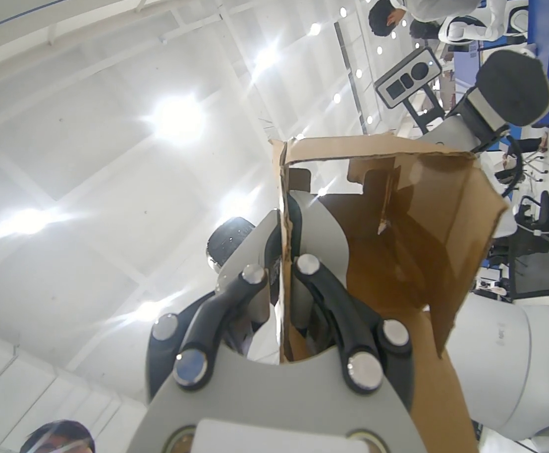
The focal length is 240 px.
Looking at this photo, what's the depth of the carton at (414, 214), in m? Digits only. 0.16
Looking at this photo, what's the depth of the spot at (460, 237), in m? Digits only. 0.12
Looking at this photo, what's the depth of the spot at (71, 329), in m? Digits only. 3.59
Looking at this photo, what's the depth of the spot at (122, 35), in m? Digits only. 2.91
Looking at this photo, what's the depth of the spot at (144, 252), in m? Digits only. 3.82
